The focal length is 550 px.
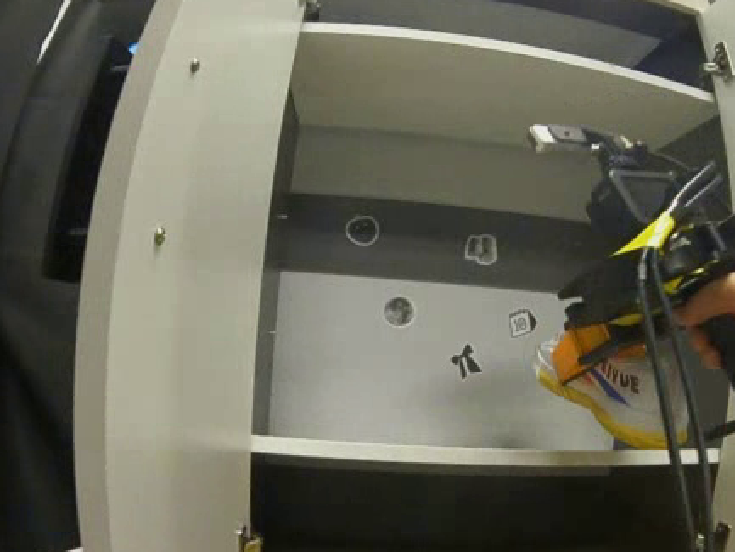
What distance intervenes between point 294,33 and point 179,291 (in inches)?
13.88

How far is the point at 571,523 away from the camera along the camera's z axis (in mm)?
617

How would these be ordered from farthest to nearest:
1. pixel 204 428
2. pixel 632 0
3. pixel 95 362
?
pixel 632 0 > pixel 204 428 > pixel 95 362

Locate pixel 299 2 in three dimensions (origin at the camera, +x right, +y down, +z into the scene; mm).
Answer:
(-69, -310, 472)

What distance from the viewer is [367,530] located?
2.019 feet

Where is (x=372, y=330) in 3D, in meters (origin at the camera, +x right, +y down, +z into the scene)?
(0.006, 0.080, 0.703)

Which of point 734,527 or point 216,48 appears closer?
point 216,48

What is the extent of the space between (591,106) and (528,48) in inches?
5.09

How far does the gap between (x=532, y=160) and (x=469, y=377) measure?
0.37m

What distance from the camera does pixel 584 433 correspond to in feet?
2.25

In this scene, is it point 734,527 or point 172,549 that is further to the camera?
point 734,527

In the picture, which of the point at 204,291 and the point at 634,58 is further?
the point at 634,58

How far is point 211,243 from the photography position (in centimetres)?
30.9

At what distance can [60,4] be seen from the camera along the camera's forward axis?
91.9 centimetres

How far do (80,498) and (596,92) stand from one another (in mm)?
628

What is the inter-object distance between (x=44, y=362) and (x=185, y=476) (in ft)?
2.42

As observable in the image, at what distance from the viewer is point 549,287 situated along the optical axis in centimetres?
72.0

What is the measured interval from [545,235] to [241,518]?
572 millimetres

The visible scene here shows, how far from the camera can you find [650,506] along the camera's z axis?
1.691 feet

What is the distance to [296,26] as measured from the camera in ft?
1.59

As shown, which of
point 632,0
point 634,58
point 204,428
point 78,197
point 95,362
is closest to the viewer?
point 95,362

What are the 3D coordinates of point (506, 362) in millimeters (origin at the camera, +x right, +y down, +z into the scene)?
(187, 129, 701)

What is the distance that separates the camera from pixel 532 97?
59.4 cm
